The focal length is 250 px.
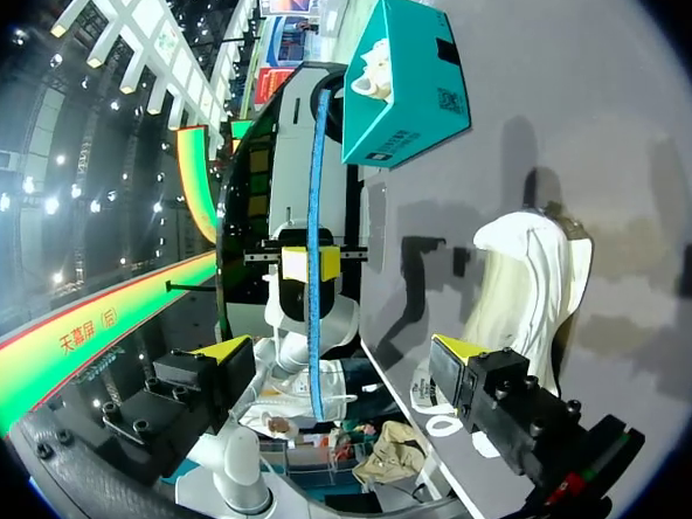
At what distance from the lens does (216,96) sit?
558.4 cm

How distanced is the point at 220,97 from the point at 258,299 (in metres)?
6.763

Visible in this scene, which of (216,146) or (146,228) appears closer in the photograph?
(146,228)

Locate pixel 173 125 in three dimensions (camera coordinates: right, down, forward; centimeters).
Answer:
(-491.6, -378.0, 502.1)

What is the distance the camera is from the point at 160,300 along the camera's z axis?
5449mm

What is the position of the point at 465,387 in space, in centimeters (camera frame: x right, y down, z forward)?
(4.5, 4.9, 7.7)

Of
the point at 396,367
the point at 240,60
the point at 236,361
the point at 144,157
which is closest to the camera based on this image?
the point at 236,361

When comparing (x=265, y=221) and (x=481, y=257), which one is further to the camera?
(x=265, y=221)

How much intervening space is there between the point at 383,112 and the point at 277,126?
2483 millimetres

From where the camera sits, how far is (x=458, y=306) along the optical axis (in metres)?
0.381

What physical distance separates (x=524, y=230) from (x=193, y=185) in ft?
23.441

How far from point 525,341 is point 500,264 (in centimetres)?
8.1

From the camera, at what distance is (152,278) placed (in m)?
5.151

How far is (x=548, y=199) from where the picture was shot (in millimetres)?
202

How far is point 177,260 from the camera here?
19.493 feet

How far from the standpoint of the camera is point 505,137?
0.253 metres

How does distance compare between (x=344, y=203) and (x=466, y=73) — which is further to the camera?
(x=344, y=203)

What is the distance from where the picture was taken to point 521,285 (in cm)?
17.6

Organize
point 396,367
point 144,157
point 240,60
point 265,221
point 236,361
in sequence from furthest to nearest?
point 240,60 > point 144,157 > point 265,221 > point 396,367 > point 236,361

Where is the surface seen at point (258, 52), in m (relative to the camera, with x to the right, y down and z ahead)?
(-2.620, -6.259, 5.179)

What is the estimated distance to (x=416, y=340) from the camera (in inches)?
20.66

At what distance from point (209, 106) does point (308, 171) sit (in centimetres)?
608.7

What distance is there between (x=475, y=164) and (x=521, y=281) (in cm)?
23.0
